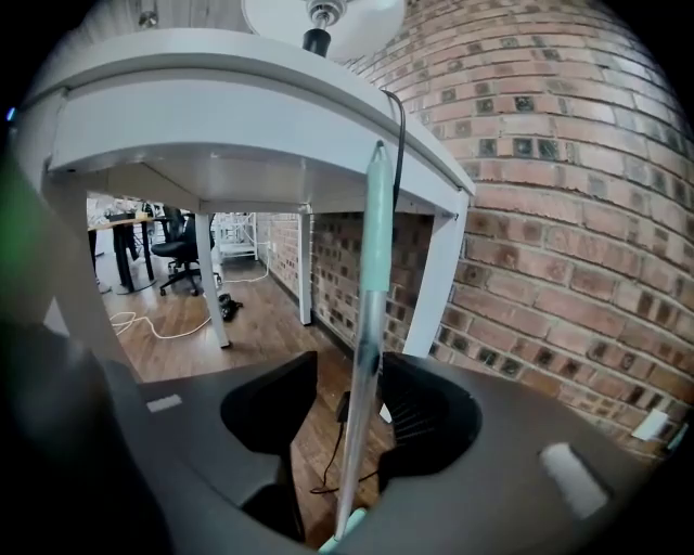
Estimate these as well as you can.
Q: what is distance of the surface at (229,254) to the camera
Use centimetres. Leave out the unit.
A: 225.0
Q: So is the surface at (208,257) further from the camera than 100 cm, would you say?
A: No
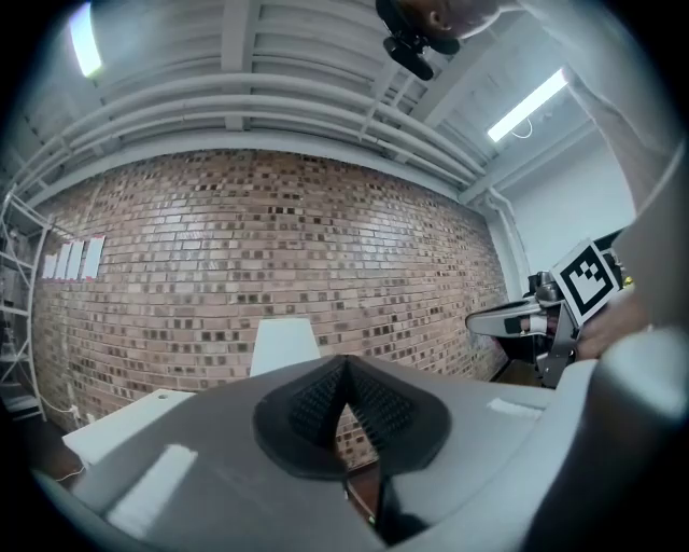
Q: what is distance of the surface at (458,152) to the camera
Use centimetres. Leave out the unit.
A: 129.5
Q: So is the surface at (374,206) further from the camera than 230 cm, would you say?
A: No
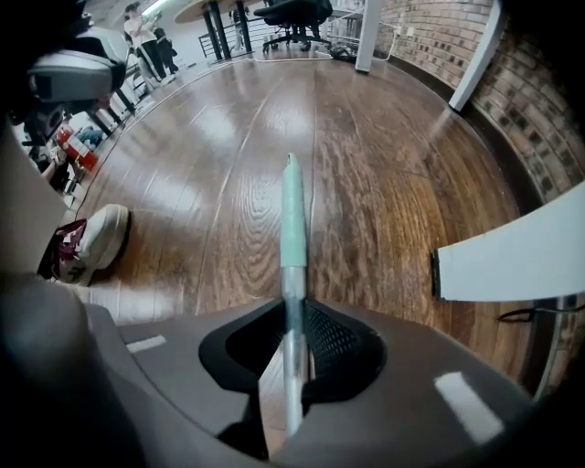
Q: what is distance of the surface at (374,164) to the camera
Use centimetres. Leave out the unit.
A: 14.9
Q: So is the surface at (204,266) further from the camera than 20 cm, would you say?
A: No
